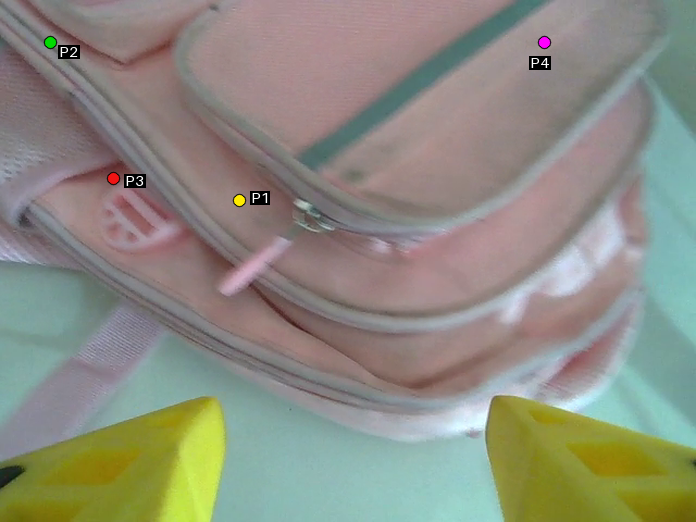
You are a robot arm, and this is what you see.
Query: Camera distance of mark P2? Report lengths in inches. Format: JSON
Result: {"value_in": 7.3}
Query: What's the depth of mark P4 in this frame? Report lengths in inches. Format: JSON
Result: {"value_in": 7.9}
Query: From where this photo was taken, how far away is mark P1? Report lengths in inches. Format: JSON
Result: {"value_in": 7.1}
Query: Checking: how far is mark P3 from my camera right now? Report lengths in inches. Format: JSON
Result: {"value_in": 7.3}
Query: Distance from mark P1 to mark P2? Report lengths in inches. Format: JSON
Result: {"value_in": 4.3}
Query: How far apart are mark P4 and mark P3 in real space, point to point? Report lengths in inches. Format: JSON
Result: {"value_in": 8.2}
